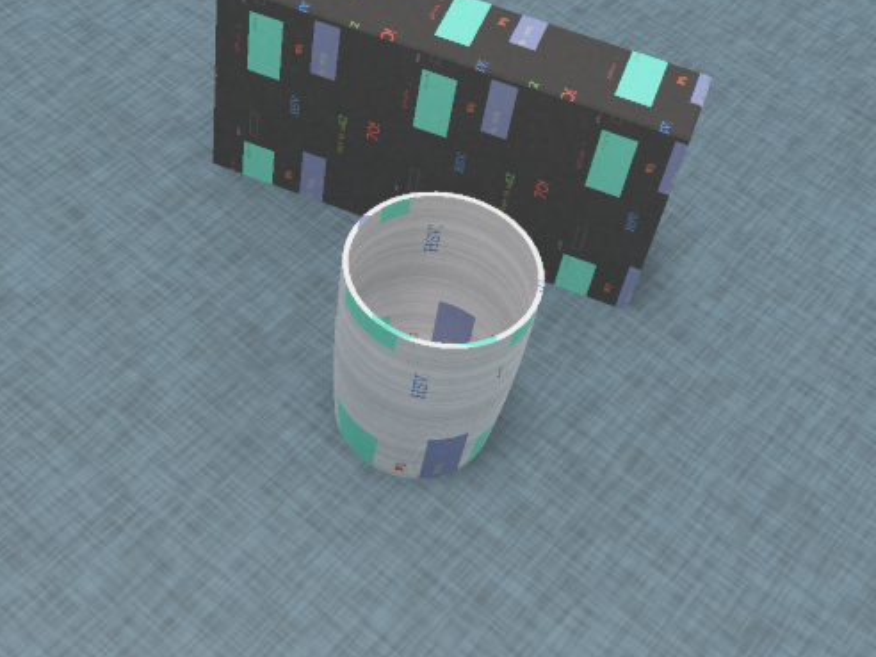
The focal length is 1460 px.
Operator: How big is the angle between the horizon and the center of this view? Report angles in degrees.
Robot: roughly 52°
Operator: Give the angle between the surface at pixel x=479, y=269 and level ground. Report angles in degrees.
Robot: roughly 89°
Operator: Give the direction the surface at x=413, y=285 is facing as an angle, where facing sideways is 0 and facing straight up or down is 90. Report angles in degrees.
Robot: roughly 3°
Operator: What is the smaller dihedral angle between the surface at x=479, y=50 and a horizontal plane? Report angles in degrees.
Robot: roughly 0°
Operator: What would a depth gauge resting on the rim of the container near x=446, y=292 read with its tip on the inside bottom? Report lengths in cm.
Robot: roughly 6.5 centimeters
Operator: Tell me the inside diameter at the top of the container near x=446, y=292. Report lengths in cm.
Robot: roughly 5.2 centimeters
